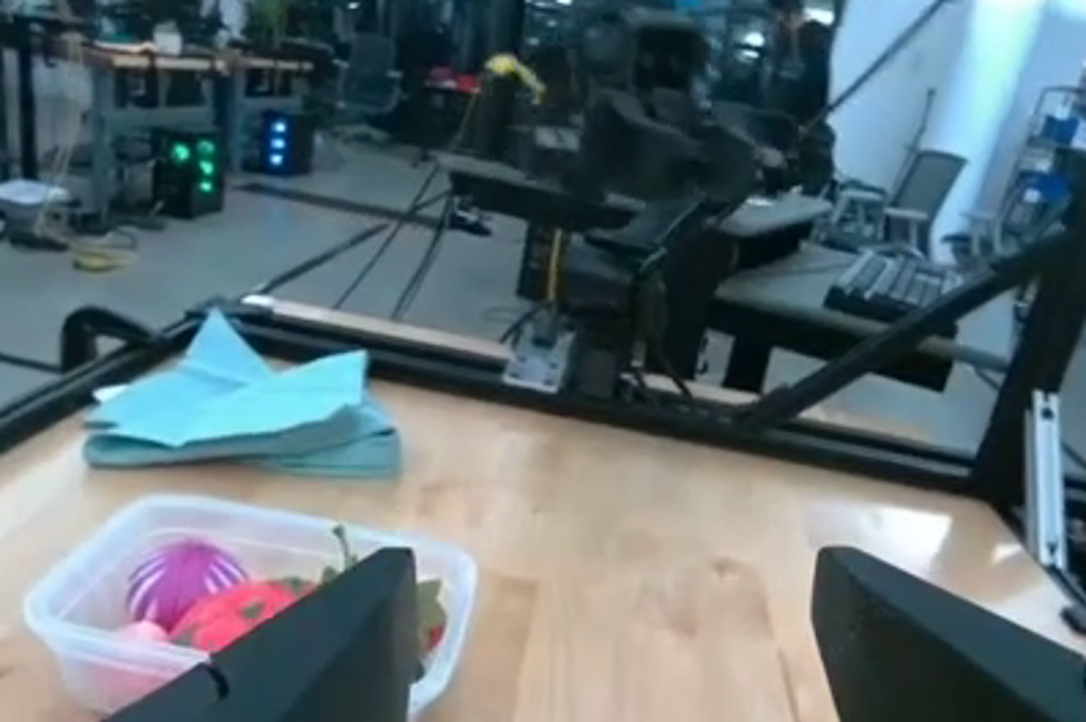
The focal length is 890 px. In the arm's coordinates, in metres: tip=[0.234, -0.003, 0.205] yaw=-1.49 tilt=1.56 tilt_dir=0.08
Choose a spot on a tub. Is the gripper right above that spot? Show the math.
Tub: pixel (99, 657)
Where the gripper would land: below the picture
Gap right in the picture ≈ -0.156 m
Gap up in the picture ≈ 0.193 m
Picture right, in the arm's axes = (cos(yaw), sin(yaw)) = (cos(-1.49), sin(-1.49)) = (0.081, -0.997)
Picture up, in the arm's axes = (-sin(yaw), cos(yaw)) = (0.997, 0.081)
Move = gap right × picture right + gap up × picture up = -0.156 × (0.081, -0.997) + 0.193 × (0.997, 0.081) = (0.180, 0.171) m
New position = tip + move = (0.234, -0.003) + (0.180, 0.171) = (0.414, 0.168) m
Distance to move = √(0.180² + 0.171²) = 0.248 m
Lined up (within 0.02 m)? 0.248 ≥ 0.02, so no
